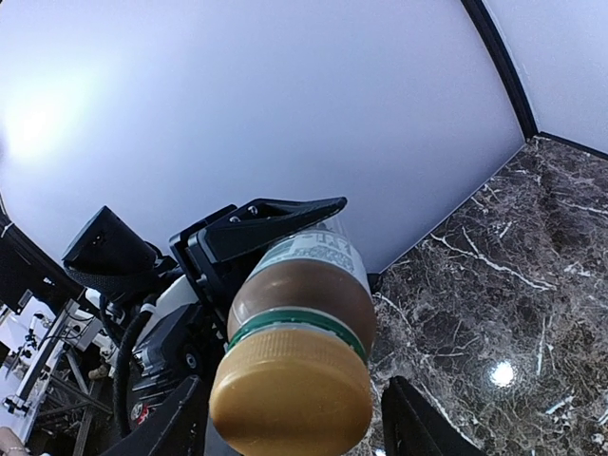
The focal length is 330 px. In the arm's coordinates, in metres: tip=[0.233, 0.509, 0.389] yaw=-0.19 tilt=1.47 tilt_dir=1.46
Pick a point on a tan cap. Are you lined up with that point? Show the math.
Tan cap: at (290, 393)
Spot straight below the gripper: (296, 394)
Offset right in the picture ~ 0.015 m
Offset up in the picture ~ -0.013 m
Picture right, in the arm's axes = (cos(yaw), sin(yaw)) = (cos(-0.19), sin(-0.19)) = (0.982, -0.189)
Picture up, in the arm's axes = (-sin(yaw), cos(yaw)) = (0.189, 0.982)
Move = offset right * picture right + offset up * picture up = 0.015 * (0.982, -0.189) + (-0.013) * (0.189, 0.982) = (0.012, -0.016) m
New position = tip + move = (0.233, 0.509) + (0.012, -0.016) = (0.245, 0.493) m
Distance to move = sqrt(0.012**2 + (-0.016)**2) = 0.02000 m
Lined up (within 0.02 m)? 0.02000 >= 0.02, so no
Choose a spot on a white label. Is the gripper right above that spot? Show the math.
White label: at (330, 247)
Spot straight below the gripper: (296, 394)
Offset right in the picture ~ 0.023 m
Offset up in the picture ~ 0.051 m
Picture right, in the arm's axes = (cos(yaw), sin(yaw)) = (cos(-0.19), sin(-0.19)) = (0.982, -0.189)
Picture up, in the arm's axes = (-sin(yaw), cos(yaw)) = (0.189, 0.982)
Move = offset right * picture right + offset up * picture up = 0.023 * (0.982, -0.189) + 0.051 * (0.189, 0.982) = (0.032, 0.046) m
New position = tip + move = (0.233, 0.509) + (0.032, 0.046) = (0.265, 0.555) m
Distance to move = sqrt(0.032**2 + 0.046**2) = 0.056 m
Lined up (within 0.02 m)? 0.056 >= 0.02, so no
